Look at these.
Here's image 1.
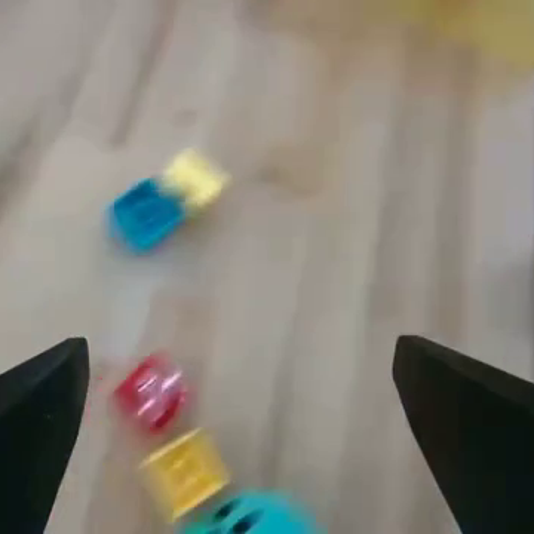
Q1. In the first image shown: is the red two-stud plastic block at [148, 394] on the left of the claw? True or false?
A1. True.

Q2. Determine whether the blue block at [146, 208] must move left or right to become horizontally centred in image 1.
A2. right

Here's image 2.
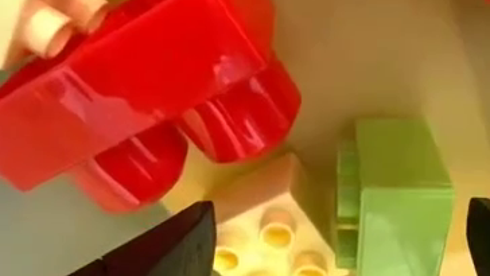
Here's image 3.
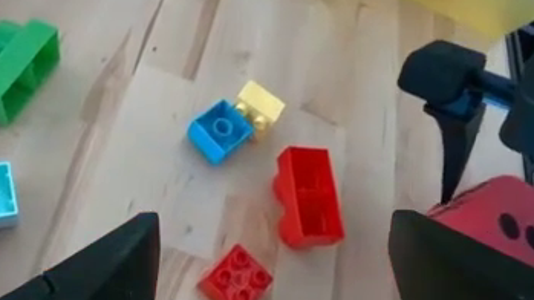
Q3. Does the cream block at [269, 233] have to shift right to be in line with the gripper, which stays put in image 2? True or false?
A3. True.

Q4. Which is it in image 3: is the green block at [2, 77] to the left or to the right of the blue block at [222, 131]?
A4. left

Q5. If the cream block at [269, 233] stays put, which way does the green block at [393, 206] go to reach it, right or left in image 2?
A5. left

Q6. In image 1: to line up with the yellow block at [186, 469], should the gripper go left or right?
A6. left

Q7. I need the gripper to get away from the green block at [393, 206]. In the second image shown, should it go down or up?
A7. down

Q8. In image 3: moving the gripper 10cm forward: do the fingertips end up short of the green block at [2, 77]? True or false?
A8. True.

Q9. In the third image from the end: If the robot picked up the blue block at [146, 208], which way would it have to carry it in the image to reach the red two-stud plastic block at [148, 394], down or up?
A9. down

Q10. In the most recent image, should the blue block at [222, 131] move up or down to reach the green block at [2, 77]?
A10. up

